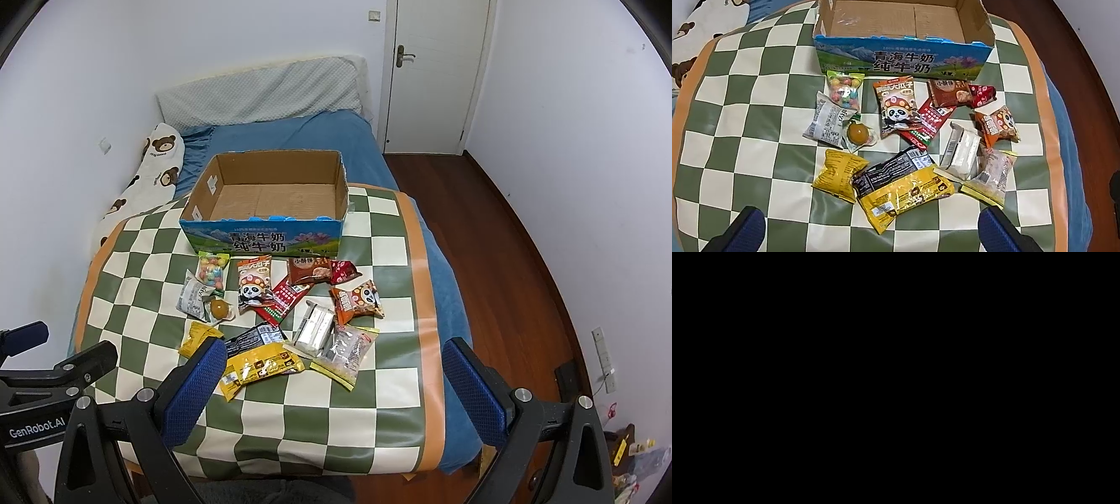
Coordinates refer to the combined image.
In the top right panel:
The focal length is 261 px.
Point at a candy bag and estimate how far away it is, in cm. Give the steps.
Location: (843, 89)
Edge pixels: (827, 90), (861, 94)
Apparent span = √((861 - 827)² + (94 - 90)²) = 34 px
Real span ≈ 6.8 cm
Distance from the camera = focal length × real span / apparent span = 261 × 6.8 / 34 = 52.2 cm
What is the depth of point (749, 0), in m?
1.177
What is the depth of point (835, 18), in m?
0.594
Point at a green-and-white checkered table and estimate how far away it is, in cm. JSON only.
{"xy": [743, 140], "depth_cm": 48.7}
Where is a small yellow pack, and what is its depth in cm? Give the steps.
Location: (838, 173)
Edge pixels: (833, 195), (849, 153)
Apparent span = √((849 - 833)² + (195 - 153)²) = 45 px
Real span ≈ 8.3 cm
Distance from the camera = focal length × real span / apparent span = 261 × 8.3 / 45 = 48.1 cm
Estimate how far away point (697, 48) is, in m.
0.947
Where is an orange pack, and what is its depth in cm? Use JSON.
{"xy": [997, 122], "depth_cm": 48.3}
